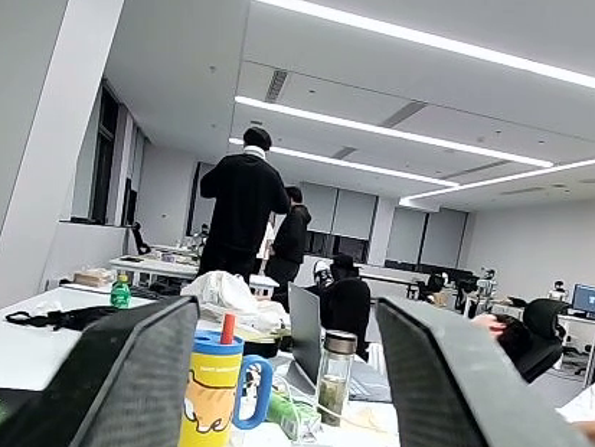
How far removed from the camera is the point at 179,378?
8.6 cm

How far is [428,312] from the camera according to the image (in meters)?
0.078

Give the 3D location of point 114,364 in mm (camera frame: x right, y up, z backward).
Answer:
(-27, -21, -62)

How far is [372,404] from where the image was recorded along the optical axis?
0.967 meters

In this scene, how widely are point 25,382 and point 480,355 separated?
3.154ft

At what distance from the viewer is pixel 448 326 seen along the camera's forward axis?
0.073 m

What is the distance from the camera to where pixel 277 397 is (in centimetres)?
78.1

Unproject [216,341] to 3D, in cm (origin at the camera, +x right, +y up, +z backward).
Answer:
(-10.2, -14.8, -53.1)

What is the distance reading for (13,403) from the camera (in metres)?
0.701

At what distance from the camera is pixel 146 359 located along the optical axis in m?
0.071

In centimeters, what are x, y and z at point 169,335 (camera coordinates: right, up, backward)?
(-2.5, -2.2, -8.2)

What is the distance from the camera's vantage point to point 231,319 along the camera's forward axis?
534mm

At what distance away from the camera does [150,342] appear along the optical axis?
0.073 meters
